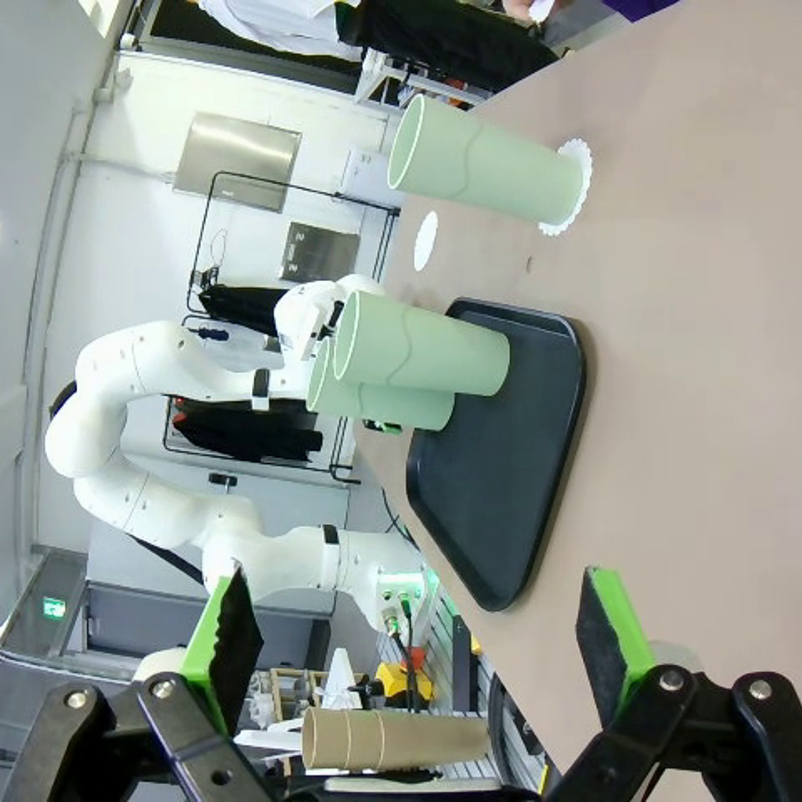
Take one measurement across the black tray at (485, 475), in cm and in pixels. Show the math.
Real size ≈ 26.6 cm
Edge pixels: (456, 571), (527, 310)
Size in pixels = √((527 - 456)² + (571 - 310)²) = 270 px
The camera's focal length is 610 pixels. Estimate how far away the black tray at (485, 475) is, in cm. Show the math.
Depth = focal length · real size / size in pixels = 610 · 26.6 / 270 = 60.1 cm
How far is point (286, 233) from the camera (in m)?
4.045
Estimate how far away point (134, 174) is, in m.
3.706
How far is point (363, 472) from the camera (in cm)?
429.0
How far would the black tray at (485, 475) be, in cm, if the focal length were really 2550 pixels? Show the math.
Depth = focal length · real size / size in pixels = 2550 · 26.6 / 270 = 251.2 cm
